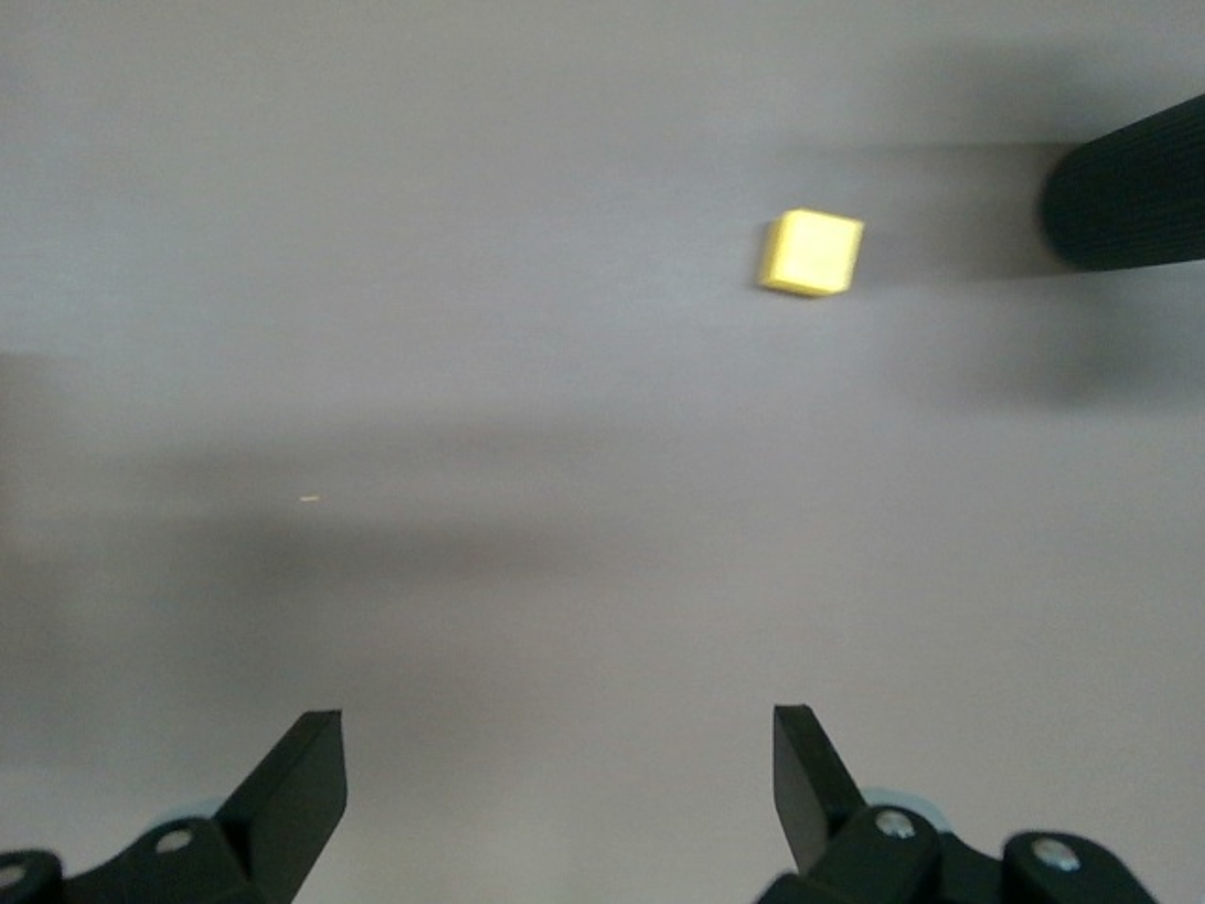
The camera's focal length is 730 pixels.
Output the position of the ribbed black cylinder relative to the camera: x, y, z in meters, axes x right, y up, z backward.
(0.333, 0.165, -0.465)

